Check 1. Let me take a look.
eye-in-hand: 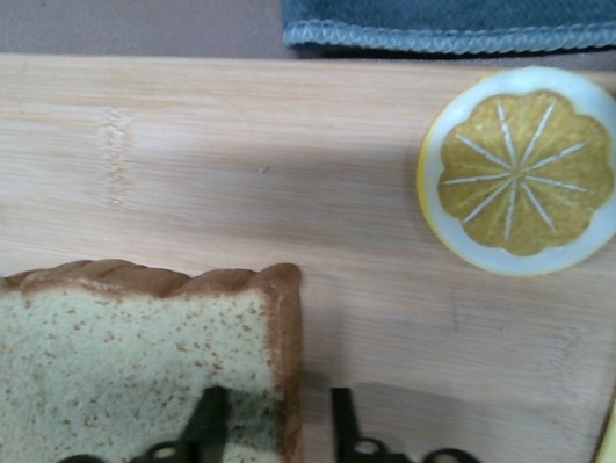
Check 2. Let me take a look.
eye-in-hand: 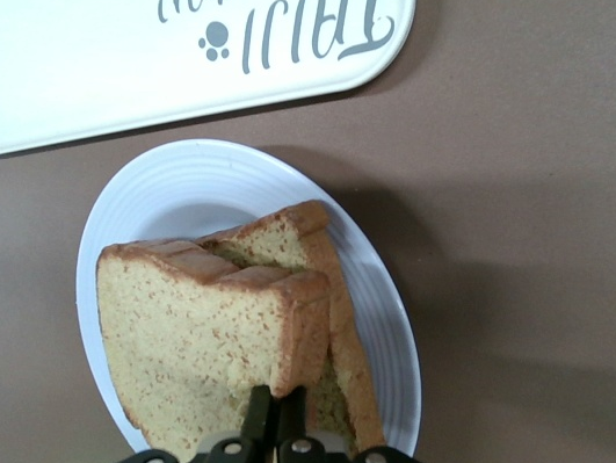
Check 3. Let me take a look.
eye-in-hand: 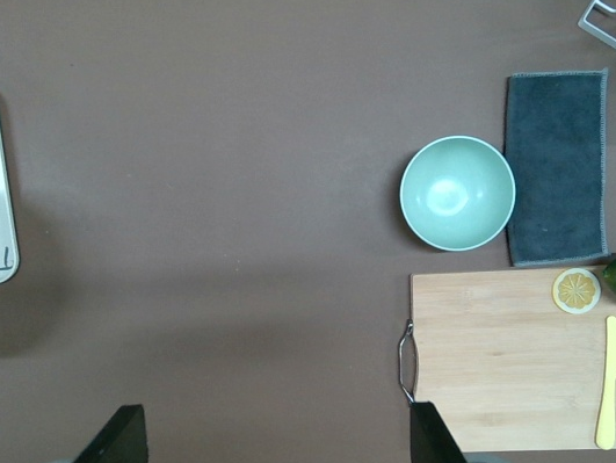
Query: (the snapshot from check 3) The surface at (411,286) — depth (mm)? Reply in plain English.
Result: The surface at (411,286) sits about 580 mm away.
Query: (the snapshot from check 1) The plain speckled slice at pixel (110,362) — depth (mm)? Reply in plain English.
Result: Maybe 166 mm.
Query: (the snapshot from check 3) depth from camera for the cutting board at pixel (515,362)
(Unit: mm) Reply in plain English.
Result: The cutting board at pixel (515,362) sits about 569 mm away.
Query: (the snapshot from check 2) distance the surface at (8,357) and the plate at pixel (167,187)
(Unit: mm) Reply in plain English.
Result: The distance is about 309 mm.
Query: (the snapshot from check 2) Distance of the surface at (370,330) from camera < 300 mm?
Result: Yes.
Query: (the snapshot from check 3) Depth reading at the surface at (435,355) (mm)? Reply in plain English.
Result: Depth: 574 mm.
